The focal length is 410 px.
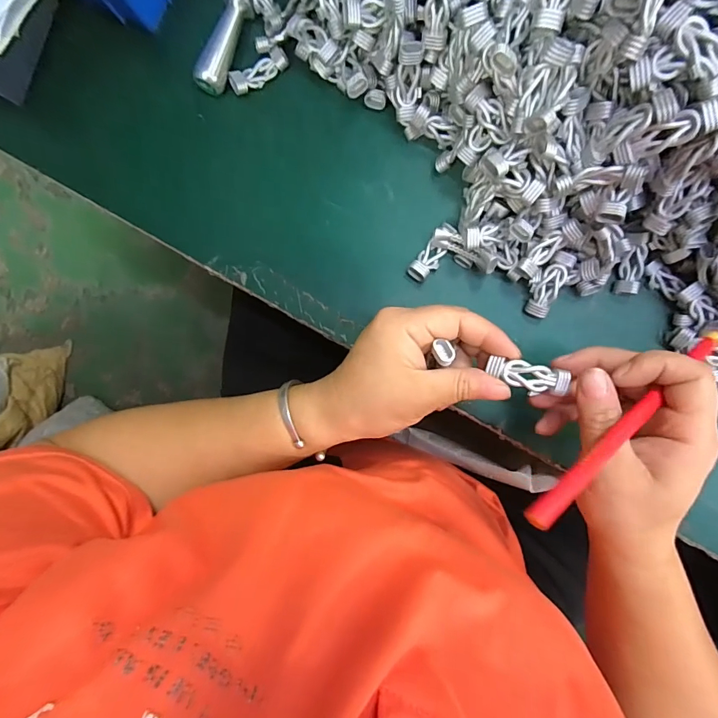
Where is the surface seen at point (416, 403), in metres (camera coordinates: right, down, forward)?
(0.033, 0.025, 0.229)

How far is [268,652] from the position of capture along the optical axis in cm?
14.9

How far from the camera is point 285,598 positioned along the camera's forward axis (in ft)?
0.555

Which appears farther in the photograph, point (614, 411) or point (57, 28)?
point (57, 28)

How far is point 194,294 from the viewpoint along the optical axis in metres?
1.103

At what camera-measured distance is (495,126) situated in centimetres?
25.3

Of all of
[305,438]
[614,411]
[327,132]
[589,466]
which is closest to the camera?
[589,466]

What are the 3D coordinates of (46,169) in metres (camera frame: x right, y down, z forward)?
(-0.245, -0.149, 0.325)

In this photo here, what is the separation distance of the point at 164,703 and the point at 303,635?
0.054m

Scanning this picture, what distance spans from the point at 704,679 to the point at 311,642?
234 mm

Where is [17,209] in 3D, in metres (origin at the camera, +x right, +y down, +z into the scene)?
(-0.945, -0.414, 1.143)

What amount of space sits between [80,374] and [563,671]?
1314mm

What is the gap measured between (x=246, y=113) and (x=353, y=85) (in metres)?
0.089

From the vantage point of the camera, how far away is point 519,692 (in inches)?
7.04

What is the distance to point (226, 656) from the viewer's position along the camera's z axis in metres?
0.139

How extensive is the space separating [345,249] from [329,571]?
21.9 centimetres

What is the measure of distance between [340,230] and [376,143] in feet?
0.223

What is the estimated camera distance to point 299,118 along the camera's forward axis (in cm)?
30.9

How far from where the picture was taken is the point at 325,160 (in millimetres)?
308

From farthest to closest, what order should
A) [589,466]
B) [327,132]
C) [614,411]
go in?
[327,132] → [614,411] → [589,466]

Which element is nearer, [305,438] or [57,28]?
[305,438]

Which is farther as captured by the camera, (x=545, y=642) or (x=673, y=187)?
(x=673, y=187)

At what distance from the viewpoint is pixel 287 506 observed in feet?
0.695
